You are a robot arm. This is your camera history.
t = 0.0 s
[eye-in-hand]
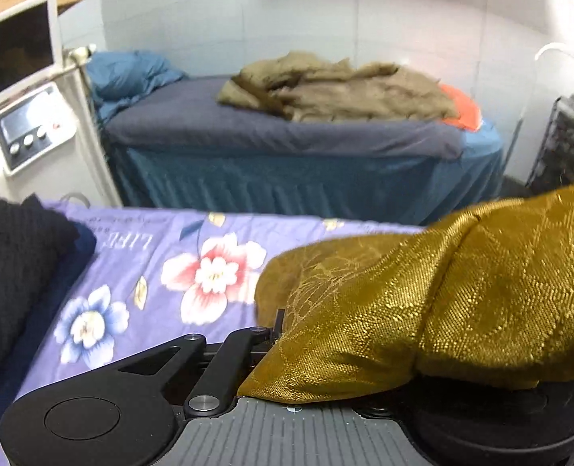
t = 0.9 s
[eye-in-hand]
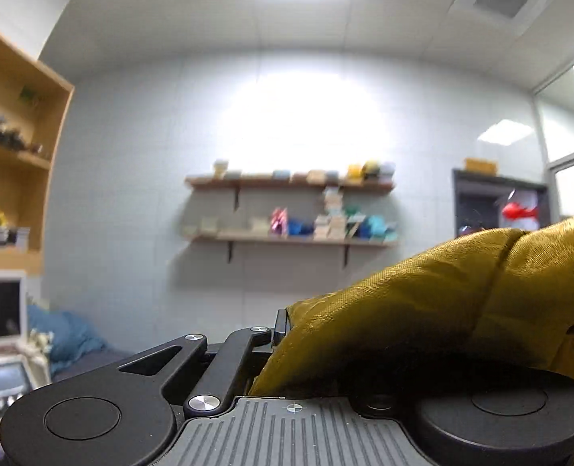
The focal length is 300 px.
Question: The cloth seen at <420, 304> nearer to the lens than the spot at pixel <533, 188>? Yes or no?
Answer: yes

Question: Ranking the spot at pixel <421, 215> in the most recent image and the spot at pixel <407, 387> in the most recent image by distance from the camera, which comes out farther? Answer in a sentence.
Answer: Between the spot at pixel <421, 215> in the most recent image and the spot at pixel <407, 387> in the most recent image, the greater distance from the camera belongs to the spot at pixel <421, 215> in the most recent image.

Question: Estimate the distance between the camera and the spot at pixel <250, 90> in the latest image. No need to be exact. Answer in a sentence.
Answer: From the lens, the spot at pixel <250, 90> in the latest image is about 184 centimetres away.

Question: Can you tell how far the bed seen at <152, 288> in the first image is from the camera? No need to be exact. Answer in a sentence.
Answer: The distance from the camera to the bed seen at <152, 288> in the first image comes out to 40 centimetres.

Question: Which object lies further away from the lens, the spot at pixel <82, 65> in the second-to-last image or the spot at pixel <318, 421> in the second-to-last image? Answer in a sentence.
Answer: Checking the spot at pixel <82, 65> in the second-to-last image against the spot at pixel <318, 421> in the second-to-last image, the farther from the camera turns out to be the spot at pixel <82, 65> in the second-to-last image.

